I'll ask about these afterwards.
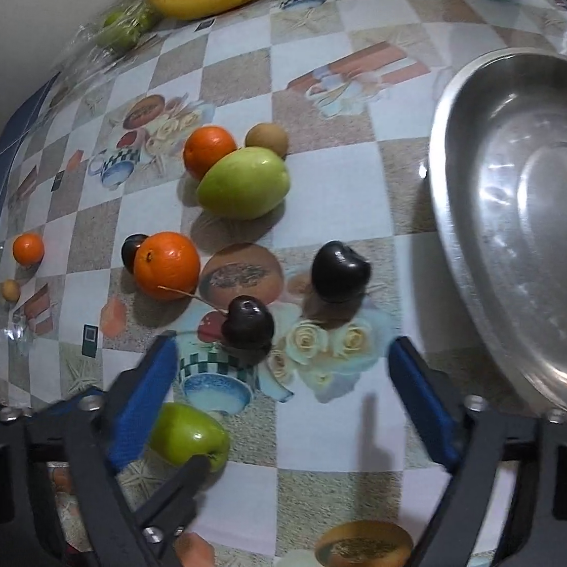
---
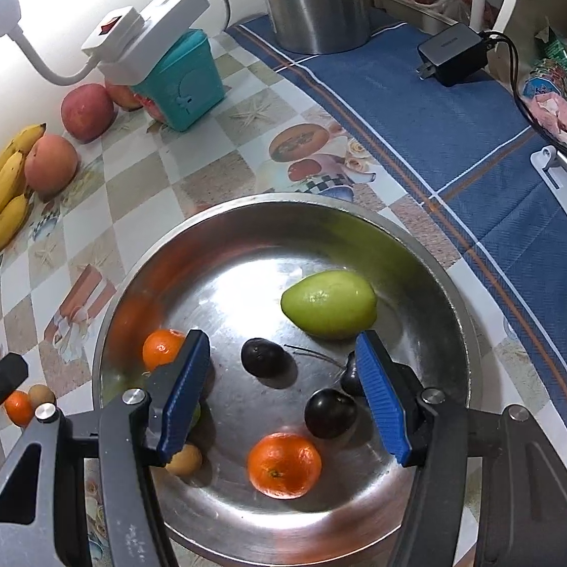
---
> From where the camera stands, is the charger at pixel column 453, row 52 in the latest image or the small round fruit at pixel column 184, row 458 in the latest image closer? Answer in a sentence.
Of the charger at pixel column 453, row 52 in the latest image and the small round fruit at pixel column 184, row 458 in the latest image, the one in front from the camera's view is the small round fruit.
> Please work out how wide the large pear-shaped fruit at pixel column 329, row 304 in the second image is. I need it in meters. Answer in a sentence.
The width of the large pear-shaped fruit at pixel column 329, row 304 in the second image is 0.054 m.
